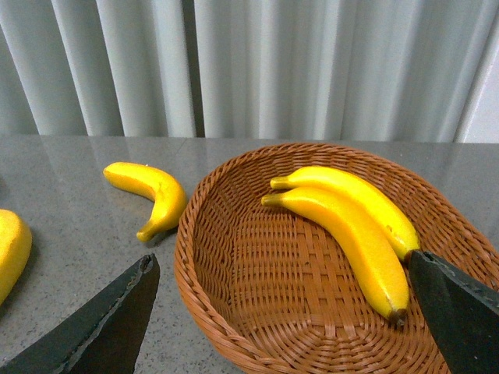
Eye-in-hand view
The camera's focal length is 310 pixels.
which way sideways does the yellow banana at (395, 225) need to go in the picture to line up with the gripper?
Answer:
Left
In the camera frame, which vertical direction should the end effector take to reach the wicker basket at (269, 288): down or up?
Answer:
Down
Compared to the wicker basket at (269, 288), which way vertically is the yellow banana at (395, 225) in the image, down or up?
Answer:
Up
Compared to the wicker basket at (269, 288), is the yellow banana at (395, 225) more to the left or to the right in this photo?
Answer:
Right
